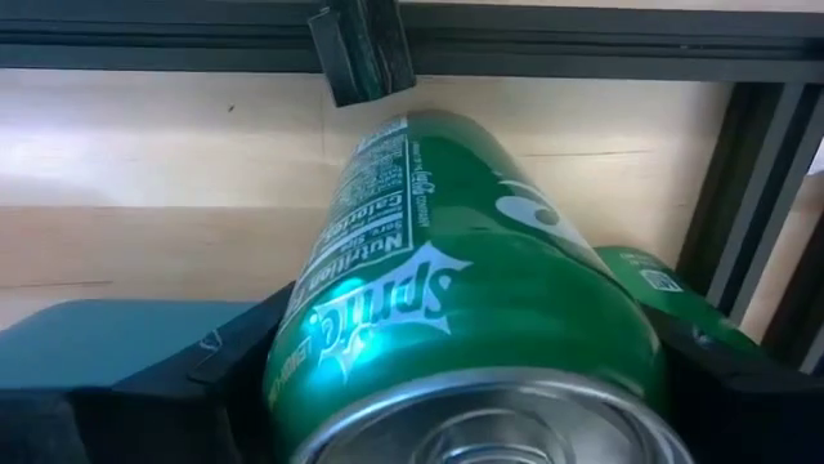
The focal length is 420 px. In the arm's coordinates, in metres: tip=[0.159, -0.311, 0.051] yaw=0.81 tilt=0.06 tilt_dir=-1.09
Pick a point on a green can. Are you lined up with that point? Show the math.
Green can: at (465, 309)
Going straight down, the gripper lands at: (439, 218)
Offset right in the picture ≈ -0.001 m
Offset up in the picture ≈ 0.029 m (measured parallel to the ground, though from here the point appears below the landing spot)
Picture right, in the arm's axes = (cos(yaw), sin(yaw)) = (cos(0.81), sin(0.81)) = (0.689, 0.724)
Picture up, in the arm's axes = (-sin(yaw), cos(yaw)) = (-0.724, 0.689)
Move = offset right * picture right + offset up * picture up = -0.001 * (0.689, 0.724) + 0.029 * (-0.724, 0.689) = (-0.022, 0.019) m
Goal = tip + move = (0.159, -0.311) + (-0.022, 0.019) = (0.137, -0.292) m
Distance to move = sqrt((-0.022)^2 + 0.019^2) = 0.029 m
Lined up (within 0.02 m)? 0.029 >= 0.02, so no
